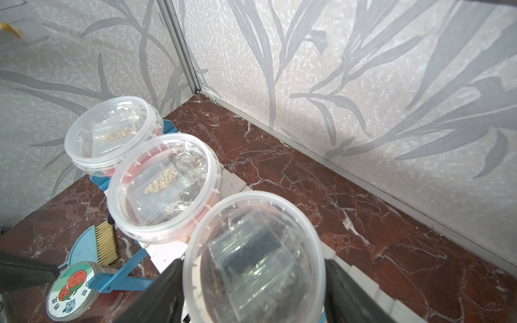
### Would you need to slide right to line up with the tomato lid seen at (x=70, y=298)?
No.

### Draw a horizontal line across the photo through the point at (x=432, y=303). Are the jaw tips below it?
No.

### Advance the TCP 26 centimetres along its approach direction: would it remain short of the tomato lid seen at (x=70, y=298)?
No.

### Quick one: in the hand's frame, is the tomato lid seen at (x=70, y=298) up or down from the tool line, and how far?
Down: 24.6 centimetres.

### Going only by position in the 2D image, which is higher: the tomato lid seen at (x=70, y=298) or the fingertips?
The fingertips.

